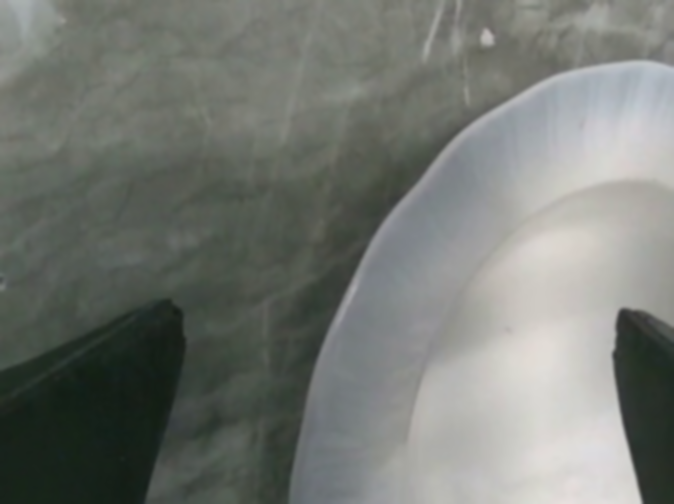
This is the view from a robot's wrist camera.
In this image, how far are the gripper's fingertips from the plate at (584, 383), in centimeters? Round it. The fingertips are 12 cm from the plate at (584, 383).
